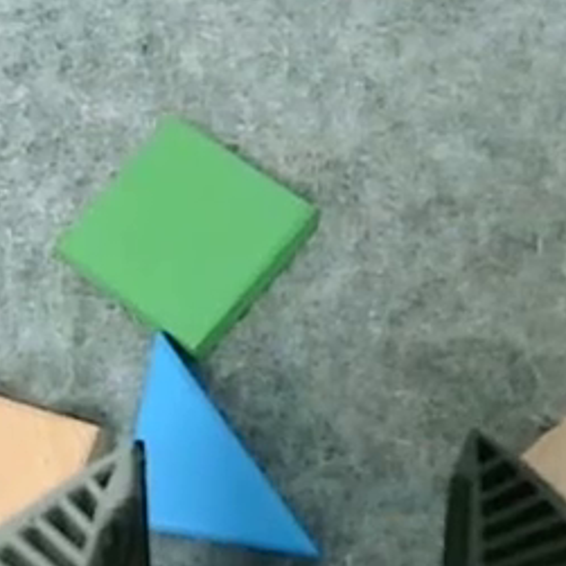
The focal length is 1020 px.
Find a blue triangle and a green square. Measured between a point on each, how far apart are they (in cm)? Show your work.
Blue triangle: at (210, 492), depth: about 16.9 cm
Green square: at (190, 233), depth: about 18.5 cm
Difference across the image: about 4.4 cm
Depth difference = 18.5 - 16.9 = 1.6 cm
Straight-line distance = sqrt(difference across the image^2 + depth difference^2) = sqrt(4.4^2 + 1.6^2) = 4.7 cm
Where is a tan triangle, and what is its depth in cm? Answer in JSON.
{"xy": [21, 452], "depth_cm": 17.4}
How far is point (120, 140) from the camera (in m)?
0.202
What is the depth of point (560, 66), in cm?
19.5
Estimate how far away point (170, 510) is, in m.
0.169
